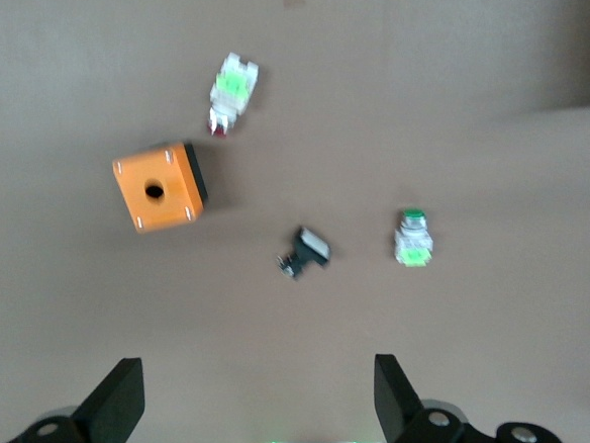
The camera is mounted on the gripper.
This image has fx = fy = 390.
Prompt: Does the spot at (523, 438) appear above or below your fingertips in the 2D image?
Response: The spot at (523, 438) appears below the fingertips in the 2D image.

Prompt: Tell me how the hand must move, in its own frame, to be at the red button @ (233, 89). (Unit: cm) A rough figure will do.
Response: It's 5 centimeters left, 17 centimeters up and 27 centimeters forward.

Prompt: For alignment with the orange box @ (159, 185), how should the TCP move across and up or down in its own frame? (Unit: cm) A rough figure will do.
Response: Aligning the claw with the orange box @ (159, 185) in gripper coordinates takes 13 centimeters left and 7 centimeters up.

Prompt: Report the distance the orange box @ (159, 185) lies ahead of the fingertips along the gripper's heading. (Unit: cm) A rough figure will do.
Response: I'd say 26 centimeters.

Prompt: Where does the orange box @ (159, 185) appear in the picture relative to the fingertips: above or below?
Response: The orange box @ (159, 185) appears above the fingertips in the picture.

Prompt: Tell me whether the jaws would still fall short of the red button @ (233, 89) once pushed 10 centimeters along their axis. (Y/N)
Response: Y.

